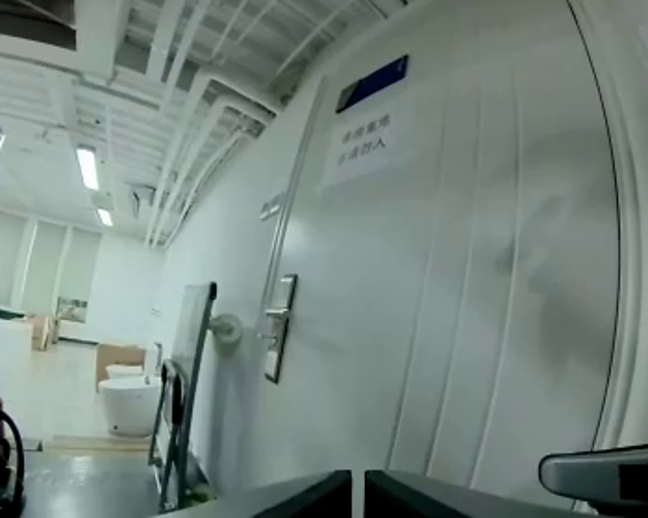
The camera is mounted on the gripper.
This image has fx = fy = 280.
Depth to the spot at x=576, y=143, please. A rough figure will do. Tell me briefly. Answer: It's roughly 36 cm from the lens.
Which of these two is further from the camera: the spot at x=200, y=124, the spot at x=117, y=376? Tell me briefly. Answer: It's the spot at x=117, y=376.
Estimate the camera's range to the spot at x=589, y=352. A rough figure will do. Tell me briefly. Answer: 26 cm, roughly.
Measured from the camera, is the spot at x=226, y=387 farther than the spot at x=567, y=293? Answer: yes
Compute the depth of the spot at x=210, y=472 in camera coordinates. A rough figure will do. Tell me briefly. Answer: I'd say 109 cm.
